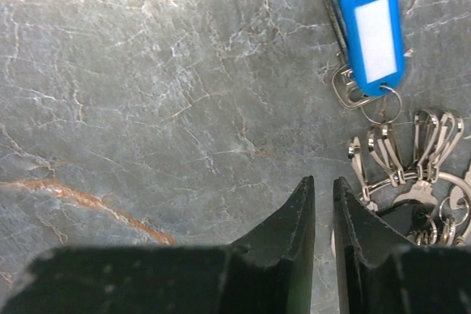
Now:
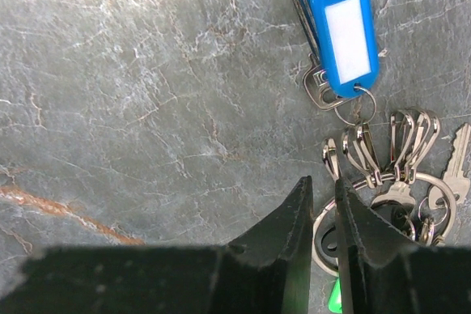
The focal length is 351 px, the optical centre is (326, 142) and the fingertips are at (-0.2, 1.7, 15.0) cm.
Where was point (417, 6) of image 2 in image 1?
[443, 6]
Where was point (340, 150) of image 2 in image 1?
[365, 148]
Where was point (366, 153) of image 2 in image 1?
[390, 151]
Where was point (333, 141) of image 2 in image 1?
[358, 139]
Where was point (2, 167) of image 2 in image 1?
[44, 160]
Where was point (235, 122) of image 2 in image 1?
[264, 120]
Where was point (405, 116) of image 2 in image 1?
[430, 115]
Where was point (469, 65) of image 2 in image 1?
out of view
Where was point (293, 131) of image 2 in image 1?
[319, 129]
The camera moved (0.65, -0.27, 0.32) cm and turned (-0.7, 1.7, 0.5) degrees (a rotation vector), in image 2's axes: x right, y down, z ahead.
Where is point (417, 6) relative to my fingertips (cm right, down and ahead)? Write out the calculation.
Match in image 1: (443, 6)
Lens distortion: small
With the camera's turn undone = (443, 6) rotated by (0.7, -1.7, -0.5) degrees = (431, 1)
Shift in x = 431 - 417 = 14 px
Pixels from centre = 431 - 326 = 105 px
Depth = (focal length * move right - pixels from centre * move ahead) / shift = (351 * 0.65 - 105 * 0.32) / 14 = (228.15 - 33.6) / 14 = 194.55 / 14 = 13.9 cm
Right of the camera = (x - centre x) * depth / focal length = (417 - 326) * 13.9 / 351 = 3.6 cm
Down from the camera = (y - centre y) * depth / focal length = (6 - 142) * 13.9 / 351 = -5.4 cm
Offset = (right, down, depth) - fingertips = (3.6, -5.4, 13.9) - (-0.2, 1.7, 15.0) = (3.8, -7.1, -1.1) cm
Is that point where the fingertips would close? no
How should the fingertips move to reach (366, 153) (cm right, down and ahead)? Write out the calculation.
Match in image 1: (390, 151)
Lens distortion: small
With the camera's turn undone = (390, 151) rotated by (0.7, -1.7, -0.5) degrees = (379, 146)
Shift in x = 379 - 366 = 13 px
Pixels from centre = 379 - 326 = 53 px
Depth = (focal length * move right - pixels from centre * move ahead) / shift = (351 * 0.65 - 53 * 0.32) / 13 = (228.15 - 16.96) / 13 = 211.19 / 13 = 16.2 cm
Right of the camera = (x - centre x) * depth / focal length = (366 - 326) * 16.2 / 351 = 1.8 cm
Down from the camera = (y - centre y) * depth / focal length = (153 - 142) * 16.2 / 351 = 0.5 cm
Offset = (right, down, depth) - fingertips = (1.8, 0.5, 16.2) - (-0.2, 1.7, 15.0) = (2.0, -1.2, 1.2) cm
Is that point where the fingertips would close? no
